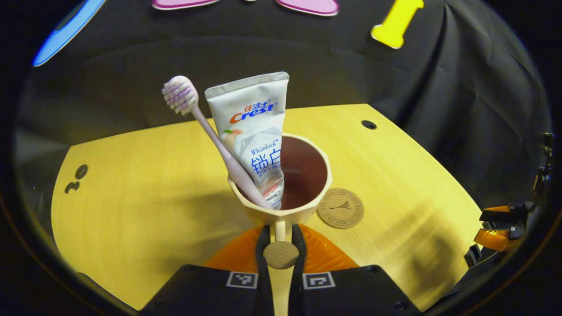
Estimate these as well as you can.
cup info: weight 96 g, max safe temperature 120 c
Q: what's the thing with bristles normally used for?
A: brushing teeth
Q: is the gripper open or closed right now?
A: it looks mostly closed, with its fingers near the cup's handle.
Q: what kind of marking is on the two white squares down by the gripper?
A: they have black and white square tag patterns, a bit like qr codes.
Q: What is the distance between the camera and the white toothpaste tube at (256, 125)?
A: About 0.106 m.
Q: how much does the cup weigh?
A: the cup weighs 96 g.
